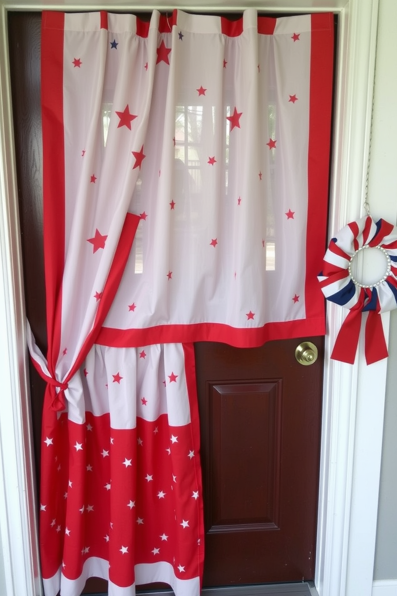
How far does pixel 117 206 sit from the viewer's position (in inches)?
59.9

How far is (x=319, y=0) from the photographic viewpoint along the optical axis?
1445 mm

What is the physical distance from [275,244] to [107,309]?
1.83 feet

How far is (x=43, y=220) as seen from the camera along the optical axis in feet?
5.10

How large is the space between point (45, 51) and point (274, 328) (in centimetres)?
106

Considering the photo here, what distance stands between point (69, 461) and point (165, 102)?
114 centimetres

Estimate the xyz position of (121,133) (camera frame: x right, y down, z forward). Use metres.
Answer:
(-0.22, -0.48, 1.50)

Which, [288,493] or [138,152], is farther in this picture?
[288,493]

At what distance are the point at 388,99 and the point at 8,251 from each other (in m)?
1.18

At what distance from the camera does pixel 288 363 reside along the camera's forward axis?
1699mm

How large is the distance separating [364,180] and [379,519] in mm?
1111

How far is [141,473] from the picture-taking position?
1.70 meters

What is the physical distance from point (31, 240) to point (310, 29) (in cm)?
104

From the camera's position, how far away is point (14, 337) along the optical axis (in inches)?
60.2

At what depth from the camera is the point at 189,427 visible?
5.39 feet

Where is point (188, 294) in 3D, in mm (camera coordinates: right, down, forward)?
(-31, -11, 1582)

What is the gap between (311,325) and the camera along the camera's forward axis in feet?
5.39

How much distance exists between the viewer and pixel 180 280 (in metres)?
1.58

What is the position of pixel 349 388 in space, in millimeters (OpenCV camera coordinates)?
(478, 285, 1601)

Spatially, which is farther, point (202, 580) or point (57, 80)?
point (202, 580)
